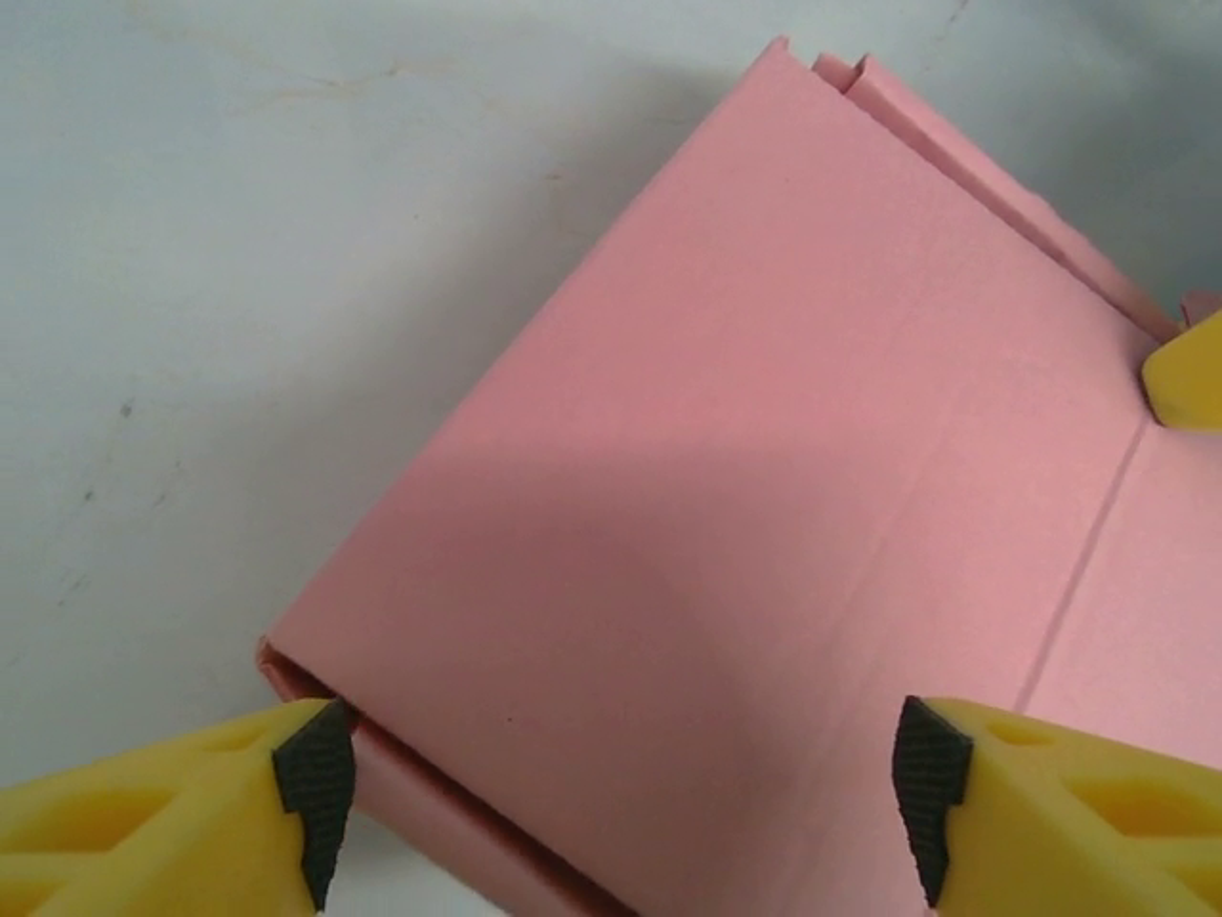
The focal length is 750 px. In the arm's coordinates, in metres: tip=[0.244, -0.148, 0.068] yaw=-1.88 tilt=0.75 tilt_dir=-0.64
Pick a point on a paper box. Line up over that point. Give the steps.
Paper box: at (764, 480)
Going straight down, the gripper lands at: (594, 726)
Offset right in the picture ≈ 0.029 m
Offset up in the picture ≈ 0.038 m
Picture right, in the arm's axes = (cos(yaw), sin(yaw)) = (cos(-1.88), sin(-1.88)) = (-0.304, -0.953)
Picture up, in the arm's axes = (-sin(yaw), cos(yaw)) = (0.953, -0.304)
Move = offset right · picture right + offset up · picture up = 0.029 · (-0.304, -0.953) + 0.038 · (0.953, -0.304) = (0.027, -0.039) m
New position = tip + move = (0.244, -0.148) + (0.027, -0.039) = (0.271, -0.187) m
Distance to move = √(0.027² + (-0.039)²) = 0.047 m
Lined up already (within 0.02 m)? 0.047 ≥ 0.02, so no
